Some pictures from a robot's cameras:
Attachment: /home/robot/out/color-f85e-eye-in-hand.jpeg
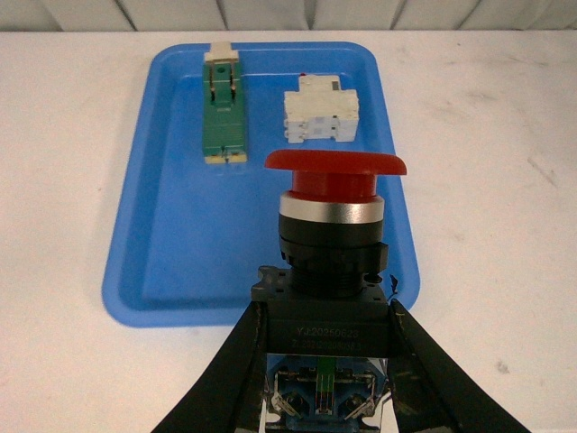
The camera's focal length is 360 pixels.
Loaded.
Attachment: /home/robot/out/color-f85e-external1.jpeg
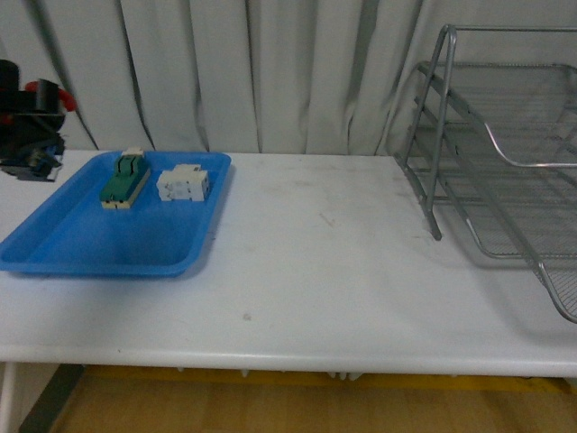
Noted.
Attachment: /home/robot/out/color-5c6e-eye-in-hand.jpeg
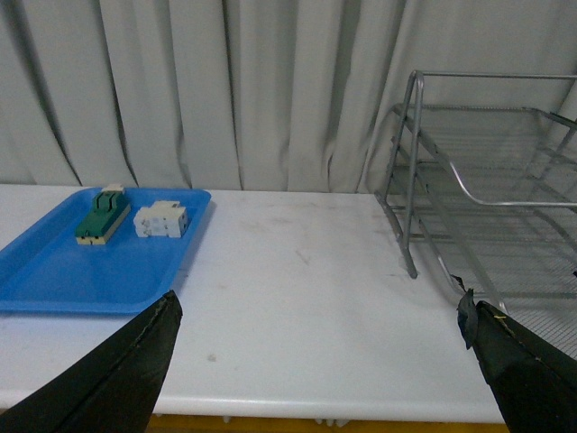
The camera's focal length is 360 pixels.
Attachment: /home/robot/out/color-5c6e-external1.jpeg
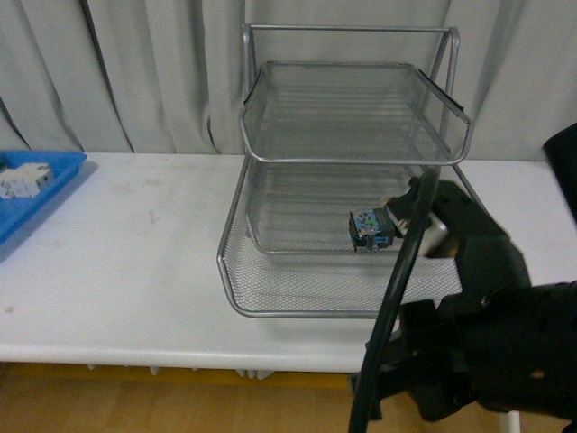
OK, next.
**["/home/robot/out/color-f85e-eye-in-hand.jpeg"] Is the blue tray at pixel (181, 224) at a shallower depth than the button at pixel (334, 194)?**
Nope

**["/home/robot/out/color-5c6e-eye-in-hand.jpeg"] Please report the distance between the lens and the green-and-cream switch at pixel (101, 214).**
639 millimeters

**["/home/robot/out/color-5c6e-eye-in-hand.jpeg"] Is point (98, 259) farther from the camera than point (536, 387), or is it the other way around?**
Point (98, 259)

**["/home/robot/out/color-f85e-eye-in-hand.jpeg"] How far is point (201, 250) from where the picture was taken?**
338 millimeters

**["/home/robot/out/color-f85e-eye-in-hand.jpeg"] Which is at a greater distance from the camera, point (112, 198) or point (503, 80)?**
Point (503, 80)

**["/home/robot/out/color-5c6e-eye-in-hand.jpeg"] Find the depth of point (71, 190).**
749 millimeters

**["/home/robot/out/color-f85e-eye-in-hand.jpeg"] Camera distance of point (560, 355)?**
299 millimeters

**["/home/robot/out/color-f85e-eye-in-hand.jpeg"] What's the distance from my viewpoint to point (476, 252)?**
341 millimeters

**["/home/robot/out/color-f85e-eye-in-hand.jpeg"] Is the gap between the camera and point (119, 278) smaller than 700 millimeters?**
Yep

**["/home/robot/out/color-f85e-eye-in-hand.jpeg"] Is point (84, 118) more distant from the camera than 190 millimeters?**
Yep

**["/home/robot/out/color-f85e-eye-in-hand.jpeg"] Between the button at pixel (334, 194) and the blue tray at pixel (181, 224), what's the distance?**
285 millimeters

